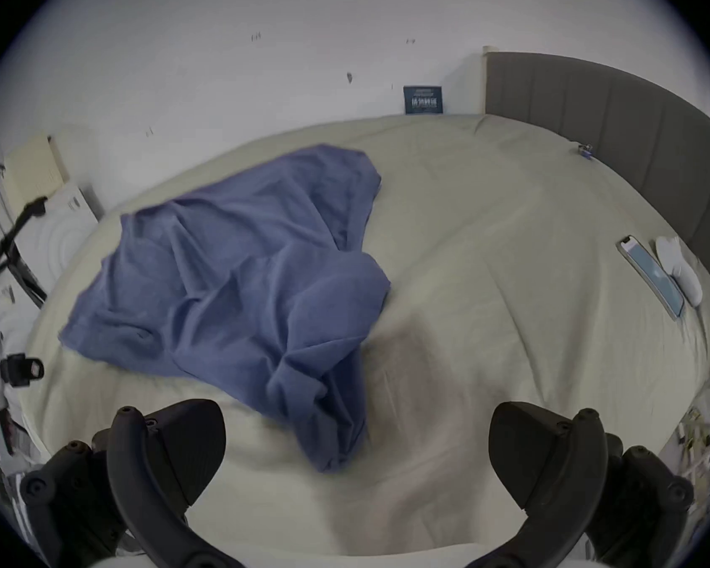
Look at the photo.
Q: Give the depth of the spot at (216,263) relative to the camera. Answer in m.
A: I'd estimate 0.252 meters.
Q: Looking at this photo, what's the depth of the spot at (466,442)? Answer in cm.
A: 11.3 centimeters.
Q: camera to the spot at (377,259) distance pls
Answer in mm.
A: The camera is 223 millimeters from the spot at (377,259).
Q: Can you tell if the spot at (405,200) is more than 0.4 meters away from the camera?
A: nope
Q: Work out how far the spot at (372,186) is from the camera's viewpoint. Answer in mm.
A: The camera is 305 millimeters from the spot at (372,186).
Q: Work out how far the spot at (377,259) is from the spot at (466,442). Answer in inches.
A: Looks like 6.6 inches.
